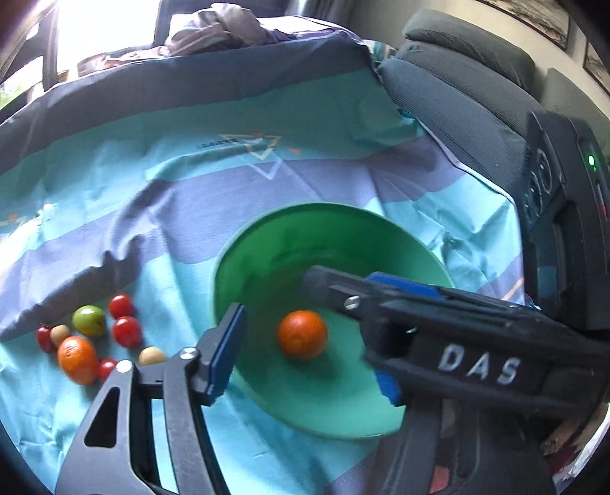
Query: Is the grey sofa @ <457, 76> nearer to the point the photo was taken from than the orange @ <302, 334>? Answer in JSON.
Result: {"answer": false}
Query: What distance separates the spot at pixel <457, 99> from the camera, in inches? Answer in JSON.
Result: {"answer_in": 19.8}
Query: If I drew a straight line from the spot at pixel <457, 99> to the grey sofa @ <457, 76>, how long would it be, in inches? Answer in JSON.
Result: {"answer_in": 5.3}
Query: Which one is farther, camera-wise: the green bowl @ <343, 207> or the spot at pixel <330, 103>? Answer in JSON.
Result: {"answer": "spot at pixel <330, 103>"}
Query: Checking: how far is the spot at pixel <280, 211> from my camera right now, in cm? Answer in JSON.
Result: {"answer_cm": 20.3}
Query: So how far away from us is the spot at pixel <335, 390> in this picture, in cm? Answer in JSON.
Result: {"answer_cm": 17.0}
